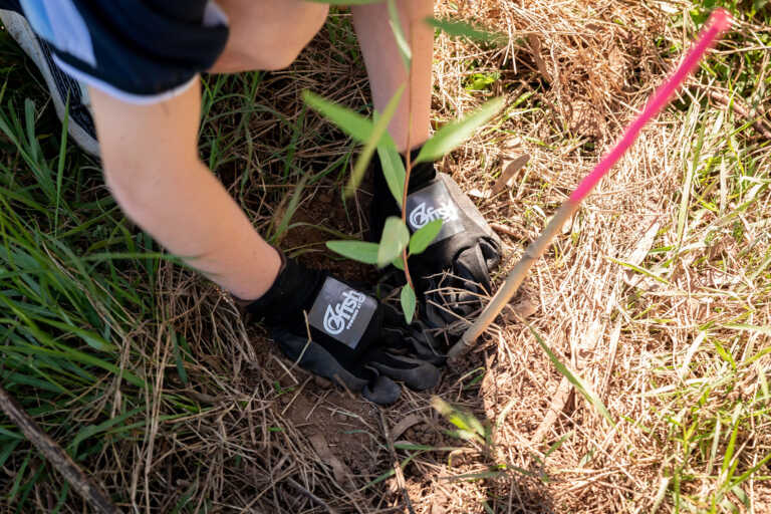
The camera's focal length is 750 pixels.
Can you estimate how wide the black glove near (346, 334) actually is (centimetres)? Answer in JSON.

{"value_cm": 10.0}

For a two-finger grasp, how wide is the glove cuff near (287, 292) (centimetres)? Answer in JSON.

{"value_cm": 7.6}

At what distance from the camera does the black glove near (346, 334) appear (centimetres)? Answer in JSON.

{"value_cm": 80.7}

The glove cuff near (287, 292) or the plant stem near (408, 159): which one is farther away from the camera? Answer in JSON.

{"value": "glove cuff"}

